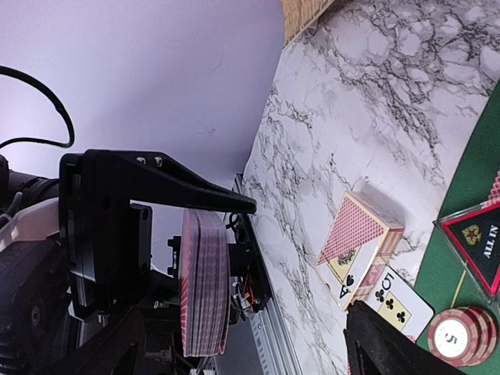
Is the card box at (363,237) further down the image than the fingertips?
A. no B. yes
A.
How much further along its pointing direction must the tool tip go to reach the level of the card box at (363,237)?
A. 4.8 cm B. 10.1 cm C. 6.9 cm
B.
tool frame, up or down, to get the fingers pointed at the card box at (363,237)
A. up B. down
B.
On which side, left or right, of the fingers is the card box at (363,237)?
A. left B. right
B.
